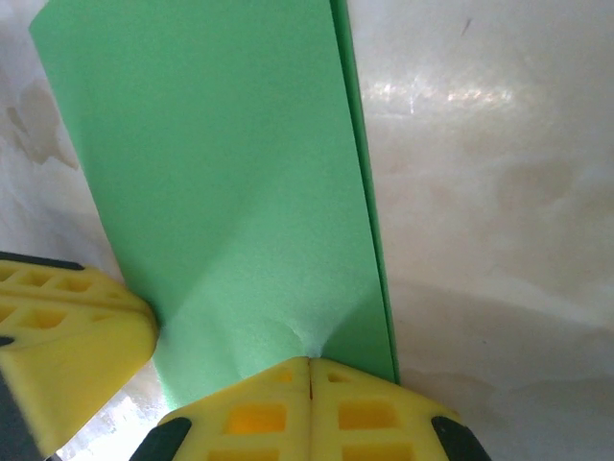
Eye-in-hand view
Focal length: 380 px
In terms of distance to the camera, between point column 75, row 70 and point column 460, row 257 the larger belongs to point column 75, row 70.
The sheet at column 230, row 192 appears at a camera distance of nine centimetres.
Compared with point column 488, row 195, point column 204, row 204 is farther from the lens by four centimetres.
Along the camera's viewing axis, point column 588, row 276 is five centimetres out.
